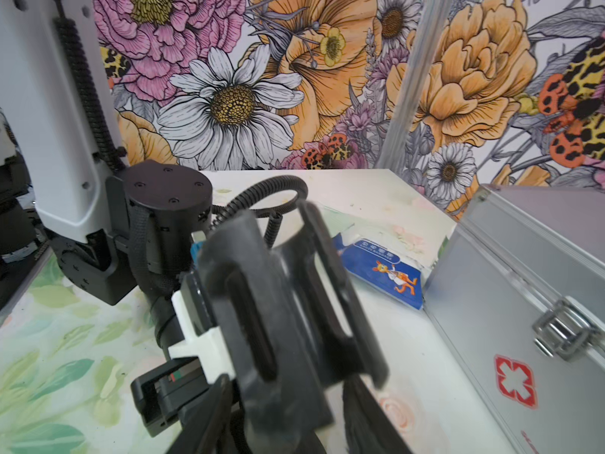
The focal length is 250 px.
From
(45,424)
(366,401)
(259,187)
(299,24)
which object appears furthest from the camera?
(299,24)

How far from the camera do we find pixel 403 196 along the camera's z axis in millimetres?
610

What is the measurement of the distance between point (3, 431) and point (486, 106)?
2.506 ft

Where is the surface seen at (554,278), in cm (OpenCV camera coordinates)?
(19.0, 3.6, 20.3)

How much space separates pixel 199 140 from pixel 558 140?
26.06 inches

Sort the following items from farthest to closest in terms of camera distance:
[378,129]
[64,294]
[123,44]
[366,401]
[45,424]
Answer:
1. [378,129]
2. [123,44]
3. [64,294]
4. [45,424]
5. [366,401]

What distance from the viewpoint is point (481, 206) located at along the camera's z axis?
261 mm

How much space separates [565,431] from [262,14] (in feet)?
2.224

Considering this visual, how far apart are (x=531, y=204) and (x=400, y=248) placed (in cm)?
21.9

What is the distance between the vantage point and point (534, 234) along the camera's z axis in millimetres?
217

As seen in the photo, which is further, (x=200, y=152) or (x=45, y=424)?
(x=200, y=152)

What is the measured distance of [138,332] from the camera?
0.858 feet

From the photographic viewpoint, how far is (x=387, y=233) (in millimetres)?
483

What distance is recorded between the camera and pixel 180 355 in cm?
14.8

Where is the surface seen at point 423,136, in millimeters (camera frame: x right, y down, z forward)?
(298, -207, 659)

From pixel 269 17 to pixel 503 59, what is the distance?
1.434 feet

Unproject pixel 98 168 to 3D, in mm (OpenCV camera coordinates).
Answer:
(-153, -41, 182)

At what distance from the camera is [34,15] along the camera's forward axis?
137mm

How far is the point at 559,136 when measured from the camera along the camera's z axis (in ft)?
1.350

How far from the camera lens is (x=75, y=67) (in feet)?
0.513

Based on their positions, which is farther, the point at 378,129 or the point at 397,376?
the point at 378,129

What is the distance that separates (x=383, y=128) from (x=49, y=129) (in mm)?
705

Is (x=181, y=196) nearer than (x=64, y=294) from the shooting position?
Yes
